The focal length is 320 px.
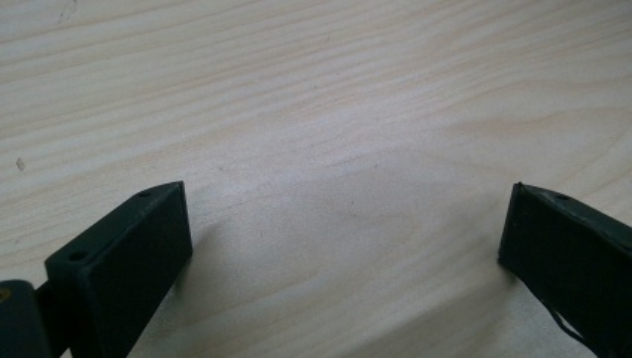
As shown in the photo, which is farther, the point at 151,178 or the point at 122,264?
the point at 151,178

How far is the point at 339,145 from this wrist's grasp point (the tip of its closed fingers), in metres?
0.02

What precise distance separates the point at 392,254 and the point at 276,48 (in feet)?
0.32

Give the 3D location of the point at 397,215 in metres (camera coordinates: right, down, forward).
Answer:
(0.026, 0.012, 0.104)

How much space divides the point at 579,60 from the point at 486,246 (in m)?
0.10

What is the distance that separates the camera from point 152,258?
0.07 m

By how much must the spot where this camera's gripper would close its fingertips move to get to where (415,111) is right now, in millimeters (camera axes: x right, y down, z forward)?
(28, -33, 8)

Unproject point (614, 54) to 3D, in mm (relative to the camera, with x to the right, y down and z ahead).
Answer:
(124, -52, 134)

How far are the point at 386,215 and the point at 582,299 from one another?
0.171 ft

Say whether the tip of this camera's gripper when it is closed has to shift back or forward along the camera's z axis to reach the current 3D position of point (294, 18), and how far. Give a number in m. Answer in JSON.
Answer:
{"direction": "forward", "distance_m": 0.032}

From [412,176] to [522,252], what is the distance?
42 millimetres

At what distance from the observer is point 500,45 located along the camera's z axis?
13.6 centimetres

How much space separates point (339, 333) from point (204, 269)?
0.04m

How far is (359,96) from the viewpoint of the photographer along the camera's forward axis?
0.12 m

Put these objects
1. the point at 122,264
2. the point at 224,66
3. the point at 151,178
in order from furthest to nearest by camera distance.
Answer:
1. the point at 224,66
2. the point at 151,178
3. the point at 122,264

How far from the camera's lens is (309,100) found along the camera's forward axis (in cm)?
12.5

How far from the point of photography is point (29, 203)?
0.353ft

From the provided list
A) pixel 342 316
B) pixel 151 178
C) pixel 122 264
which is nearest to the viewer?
pixel 122 264

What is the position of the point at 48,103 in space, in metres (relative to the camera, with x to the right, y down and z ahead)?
(-0.105, -0.030, 0.126)

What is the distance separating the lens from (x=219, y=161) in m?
0.11

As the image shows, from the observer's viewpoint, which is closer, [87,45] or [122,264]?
[122,264]

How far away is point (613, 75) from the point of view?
0.13m

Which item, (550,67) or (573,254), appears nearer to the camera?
(573,254)

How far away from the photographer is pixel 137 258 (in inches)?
2.56

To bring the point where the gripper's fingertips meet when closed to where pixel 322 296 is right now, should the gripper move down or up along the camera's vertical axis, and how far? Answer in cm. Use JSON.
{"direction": "down", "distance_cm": 2.6}

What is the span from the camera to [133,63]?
0.442ft

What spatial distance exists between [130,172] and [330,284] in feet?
0.26
